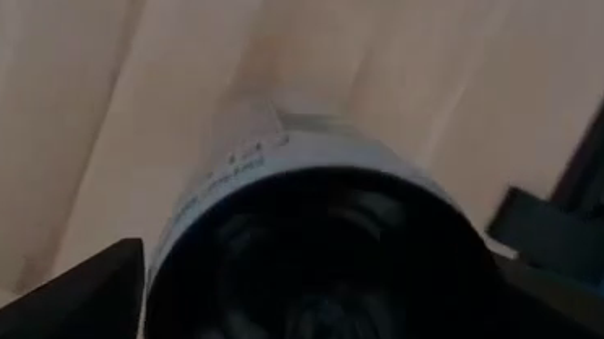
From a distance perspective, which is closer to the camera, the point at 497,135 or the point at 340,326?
the point at 340,326

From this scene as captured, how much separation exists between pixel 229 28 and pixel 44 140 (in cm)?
9.5

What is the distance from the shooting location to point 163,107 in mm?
226

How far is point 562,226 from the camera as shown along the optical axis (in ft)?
0.809

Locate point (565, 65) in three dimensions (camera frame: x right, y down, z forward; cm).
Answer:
(11.4, -4.5, 24.0)

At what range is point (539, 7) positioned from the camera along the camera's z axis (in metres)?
0.233

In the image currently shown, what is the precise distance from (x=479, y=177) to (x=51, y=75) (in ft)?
0.643

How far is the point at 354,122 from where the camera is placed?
23.5 centimetres

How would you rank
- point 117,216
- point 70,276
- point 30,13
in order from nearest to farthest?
point 70,276 → point 30,13 → point 117,216

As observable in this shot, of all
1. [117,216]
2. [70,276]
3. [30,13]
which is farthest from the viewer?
[117,216]

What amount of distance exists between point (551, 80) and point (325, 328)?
0.197m

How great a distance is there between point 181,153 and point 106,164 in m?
0.034

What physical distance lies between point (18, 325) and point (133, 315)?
0.106ft

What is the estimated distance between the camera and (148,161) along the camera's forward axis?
0.230 metres

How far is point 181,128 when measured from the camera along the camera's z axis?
0.229 m

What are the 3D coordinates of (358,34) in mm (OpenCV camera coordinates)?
(23, -57, 228)

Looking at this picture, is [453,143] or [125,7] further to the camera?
[453,143]

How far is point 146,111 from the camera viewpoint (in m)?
0.225

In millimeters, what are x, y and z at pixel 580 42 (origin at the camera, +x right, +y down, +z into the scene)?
(120, -55, 239)

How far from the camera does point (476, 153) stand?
0.245 meters

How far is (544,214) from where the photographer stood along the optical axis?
0.245m

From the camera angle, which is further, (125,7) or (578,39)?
(578,39)

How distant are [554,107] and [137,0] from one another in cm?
18.8
